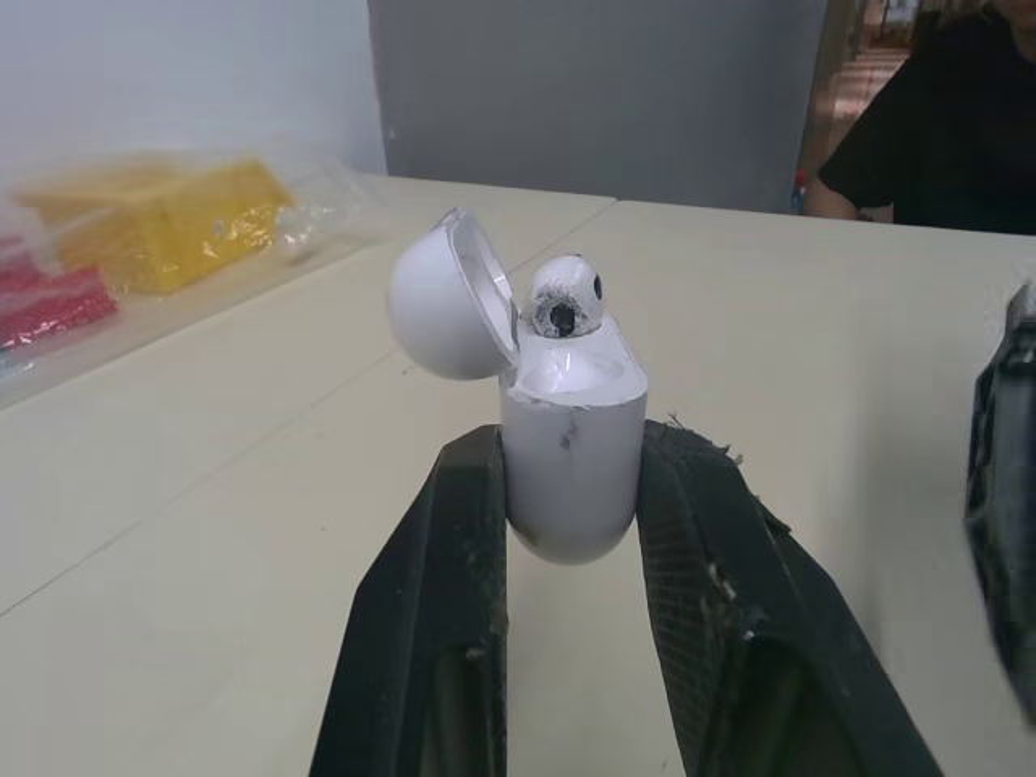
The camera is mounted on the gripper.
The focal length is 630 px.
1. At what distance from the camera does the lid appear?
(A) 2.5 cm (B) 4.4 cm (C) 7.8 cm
C
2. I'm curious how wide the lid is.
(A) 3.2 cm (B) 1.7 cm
B
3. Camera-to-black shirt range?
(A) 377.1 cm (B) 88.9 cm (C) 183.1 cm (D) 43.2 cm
B
